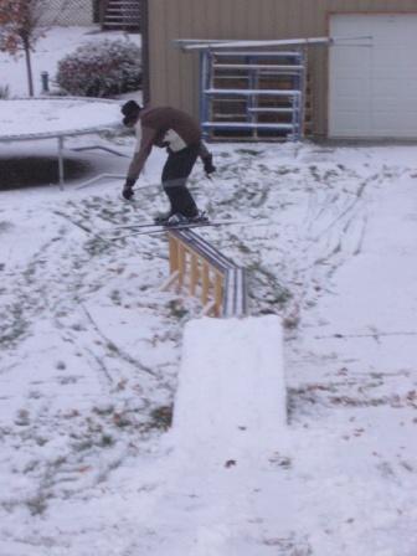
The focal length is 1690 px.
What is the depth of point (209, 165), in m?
18.390
